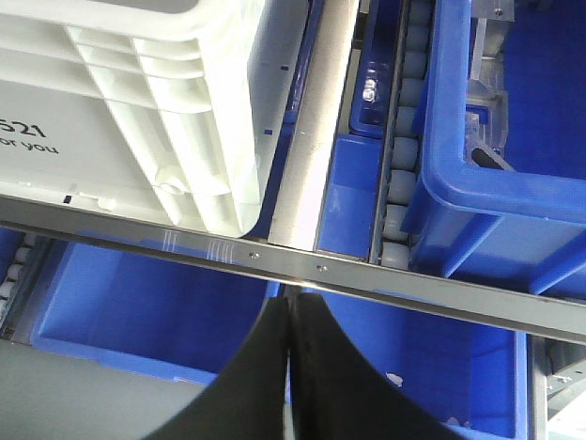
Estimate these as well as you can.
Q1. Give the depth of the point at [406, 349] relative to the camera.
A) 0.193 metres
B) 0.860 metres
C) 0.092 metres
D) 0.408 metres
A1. B)

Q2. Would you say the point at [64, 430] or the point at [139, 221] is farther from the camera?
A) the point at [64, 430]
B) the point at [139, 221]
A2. A)

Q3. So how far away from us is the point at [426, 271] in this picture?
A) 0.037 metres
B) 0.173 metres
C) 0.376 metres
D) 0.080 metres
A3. C)

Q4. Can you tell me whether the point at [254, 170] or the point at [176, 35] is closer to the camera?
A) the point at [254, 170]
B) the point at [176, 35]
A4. B)

